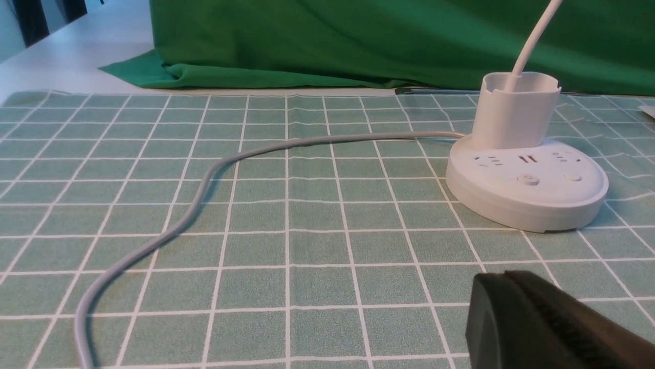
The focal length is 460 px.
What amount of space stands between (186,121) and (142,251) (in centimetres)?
22.7

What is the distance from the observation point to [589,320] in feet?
0.318

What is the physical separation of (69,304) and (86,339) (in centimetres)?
3.8

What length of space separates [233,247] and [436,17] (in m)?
0.419

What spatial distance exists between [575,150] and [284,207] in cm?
27.6

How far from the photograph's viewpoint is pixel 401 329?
29.4 cm

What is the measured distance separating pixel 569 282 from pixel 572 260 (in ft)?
0.083

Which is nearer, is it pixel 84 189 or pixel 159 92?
pixel 84 189

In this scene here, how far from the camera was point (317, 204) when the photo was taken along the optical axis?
0.404 m

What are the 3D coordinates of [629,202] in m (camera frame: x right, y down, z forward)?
(0.269, 0.011, 0.417)

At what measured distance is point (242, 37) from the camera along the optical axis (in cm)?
62.0

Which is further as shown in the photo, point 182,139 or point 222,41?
point 222,41

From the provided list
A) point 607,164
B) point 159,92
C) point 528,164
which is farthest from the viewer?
point 159,92

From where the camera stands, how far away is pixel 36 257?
34.0 cm

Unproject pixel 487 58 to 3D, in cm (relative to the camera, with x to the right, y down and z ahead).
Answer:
(20.9, -17.5, 61.5)

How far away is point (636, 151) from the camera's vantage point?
0.498 m

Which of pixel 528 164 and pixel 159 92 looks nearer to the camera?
pixel 528 164

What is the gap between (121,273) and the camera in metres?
0.329

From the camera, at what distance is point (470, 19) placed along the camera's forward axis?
606 millimetres

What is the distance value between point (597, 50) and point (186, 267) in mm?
592

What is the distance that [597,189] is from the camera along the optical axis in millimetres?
383

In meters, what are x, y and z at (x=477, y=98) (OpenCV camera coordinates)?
(0.195, -0.122, 0.612)

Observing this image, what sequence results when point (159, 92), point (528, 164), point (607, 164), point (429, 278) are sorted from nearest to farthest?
point (429, 278) → point (528, 164) → point (607, 164) → point (159, 92)
